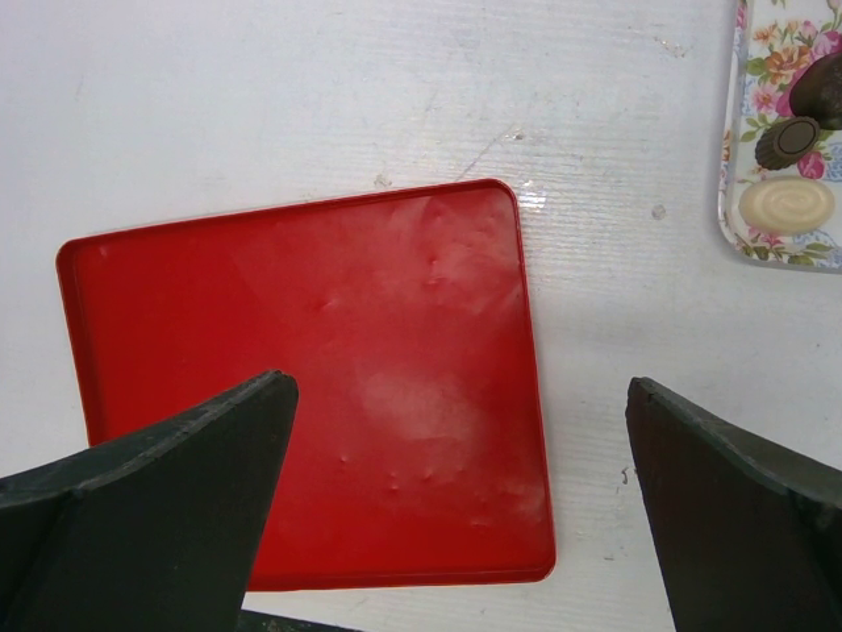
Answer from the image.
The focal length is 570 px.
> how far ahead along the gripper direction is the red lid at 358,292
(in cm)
11.7 centimetres
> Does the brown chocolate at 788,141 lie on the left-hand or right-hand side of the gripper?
Right
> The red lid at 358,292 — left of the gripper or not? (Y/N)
Y
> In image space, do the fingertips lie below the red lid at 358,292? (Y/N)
Y
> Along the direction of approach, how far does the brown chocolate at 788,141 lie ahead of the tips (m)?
0.137 metres
